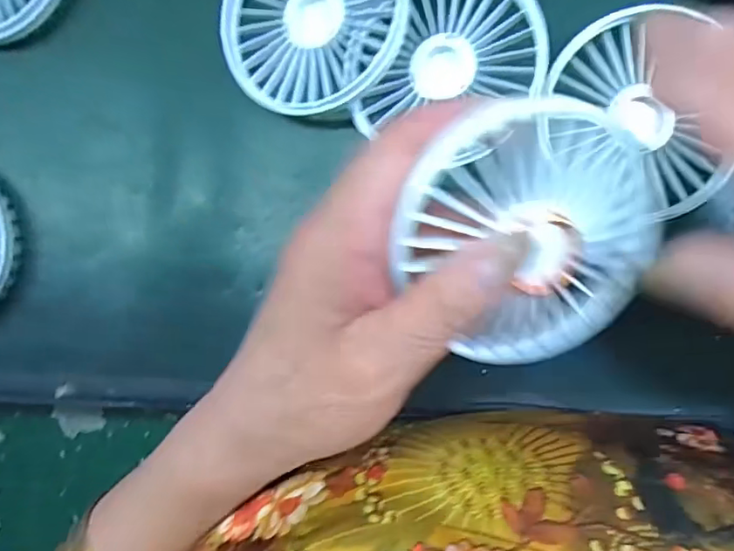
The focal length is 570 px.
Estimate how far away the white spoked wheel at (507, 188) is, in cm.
18.9
